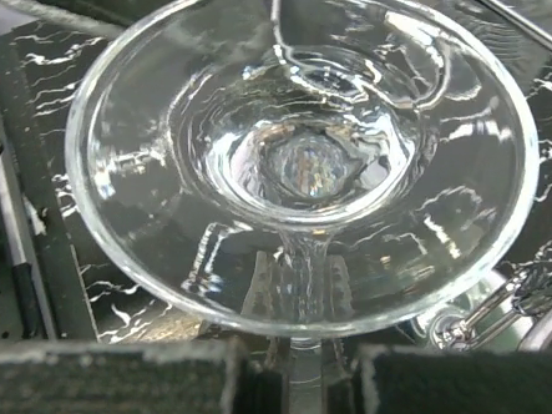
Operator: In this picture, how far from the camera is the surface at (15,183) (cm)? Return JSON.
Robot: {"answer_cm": 50.8}
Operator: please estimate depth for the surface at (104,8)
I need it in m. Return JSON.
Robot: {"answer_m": 0.127}
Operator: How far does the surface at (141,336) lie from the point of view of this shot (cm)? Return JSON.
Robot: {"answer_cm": 43.2}
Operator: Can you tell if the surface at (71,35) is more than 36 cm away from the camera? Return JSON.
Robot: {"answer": true}
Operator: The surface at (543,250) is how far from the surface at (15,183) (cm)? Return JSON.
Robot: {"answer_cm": 51.5}
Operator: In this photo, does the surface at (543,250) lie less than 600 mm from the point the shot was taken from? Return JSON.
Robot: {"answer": true}
